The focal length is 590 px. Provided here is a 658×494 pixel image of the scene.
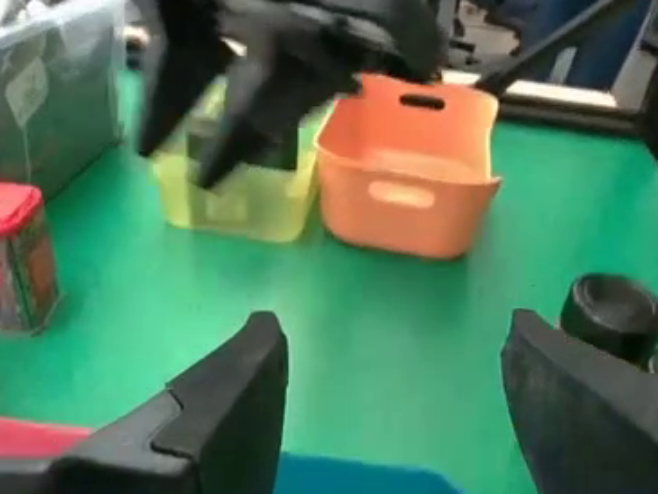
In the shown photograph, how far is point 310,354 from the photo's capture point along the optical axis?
0.378m

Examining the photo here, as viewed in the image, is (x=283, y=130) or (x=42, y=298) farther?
(x=42, y=298)

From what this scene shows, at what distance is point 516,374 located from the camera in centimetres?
9.7

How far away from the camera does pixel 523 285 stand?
461 millimetres

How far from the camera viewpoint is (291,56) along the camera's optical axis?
0.762 ft

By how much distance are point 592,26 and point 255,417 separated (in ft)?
2.350

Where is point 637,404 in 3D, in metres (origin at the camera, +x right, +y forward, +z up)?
(0.036, 0.068, -0.019)

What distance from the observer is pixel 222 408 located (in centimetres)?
6.8

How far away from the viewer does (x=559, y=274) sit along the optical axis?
0.478 m

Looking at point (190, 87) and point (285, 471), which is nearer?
point (285, 471)

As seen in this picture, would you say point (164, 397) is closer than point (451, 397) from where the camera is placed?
Yes

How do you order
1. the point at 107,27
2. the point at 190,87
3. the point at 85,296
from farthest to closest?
the point at 107,27
the point at 85,296
the point at 190,87

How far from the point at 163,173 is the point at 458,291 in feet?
0.799

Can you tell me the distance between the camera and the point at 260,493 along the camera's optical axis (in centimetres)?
8.4

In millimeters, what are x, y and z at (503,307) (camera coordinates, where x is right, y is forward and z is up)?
(131, 435, -45)

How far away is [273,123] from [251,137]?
0.011 metres

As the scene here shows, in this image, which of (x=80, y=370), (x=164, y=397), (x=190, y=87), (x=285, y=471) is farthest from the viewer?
(x=80, y=370)

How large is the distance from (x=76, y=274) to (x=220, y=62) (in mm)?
210

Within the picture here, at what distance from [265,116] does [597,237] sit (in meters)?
0.400

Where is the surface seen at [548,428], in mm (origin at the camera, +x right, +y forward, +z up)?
(32, 85, -27)

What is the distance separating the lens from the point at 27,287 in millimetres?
351

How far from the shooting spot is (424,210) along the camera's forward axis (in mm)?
439

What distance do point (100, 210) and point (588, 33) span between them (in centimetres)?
56.5
